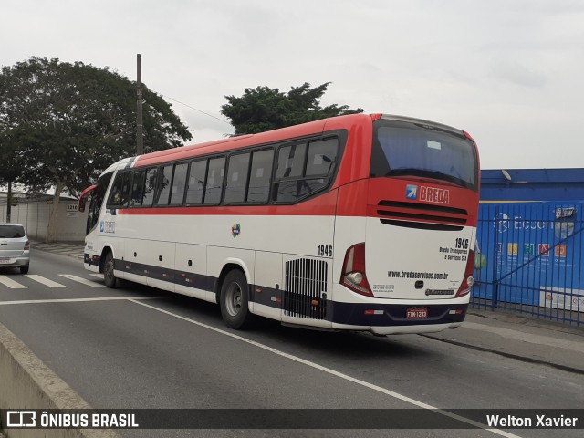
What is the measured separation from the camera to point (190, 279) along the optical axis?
10203mm

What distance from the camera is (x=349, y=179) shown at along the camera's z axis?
685 cm

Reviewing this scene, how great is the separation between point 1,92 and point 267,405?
3036 centimetres

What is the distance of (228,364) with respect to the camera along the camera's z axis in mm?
6656

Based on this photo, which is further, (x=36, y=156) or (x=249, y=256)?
(x=36, y=156)

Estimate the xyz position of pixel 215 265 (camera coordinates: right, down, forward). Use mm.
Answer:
(-1358, 838, 9375)

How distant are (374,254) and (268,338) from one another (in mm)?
2464

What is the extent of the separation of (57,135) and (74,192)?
700cm

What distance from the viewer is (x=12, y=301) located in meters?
11.2

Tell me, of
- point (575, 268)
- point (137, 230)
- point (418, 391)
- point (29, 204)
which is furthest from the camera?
point (29, 204)

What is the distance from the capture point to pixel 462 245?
769 centimetres

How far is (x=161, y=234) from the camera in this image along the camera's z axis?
444 inches

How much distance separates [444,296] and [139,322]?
5261 millimetres

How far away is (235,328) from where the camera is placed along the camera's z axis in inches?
347

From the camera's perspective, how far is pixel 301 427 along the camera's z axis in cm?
462

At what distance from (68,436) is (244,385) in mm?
2831

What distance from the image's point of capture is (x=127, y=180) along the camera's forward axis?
13.1 m

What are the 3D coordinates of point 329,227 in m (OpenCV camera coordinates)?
(0.50, 0.12, 7.00)

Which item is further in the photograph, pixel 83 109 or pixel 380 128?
pixel 83 109

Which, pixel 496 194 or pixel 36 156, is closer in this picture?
pixel 496 194

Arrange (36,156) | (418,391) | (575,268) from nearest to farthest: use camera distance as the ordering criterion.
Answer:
(418,391) < (575,268) < (36,156)

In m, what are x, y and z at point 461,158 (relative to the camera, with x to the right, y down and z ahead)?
(2.49, -0.89, 7.75)

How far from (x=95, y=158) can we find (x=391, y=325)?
26.3m
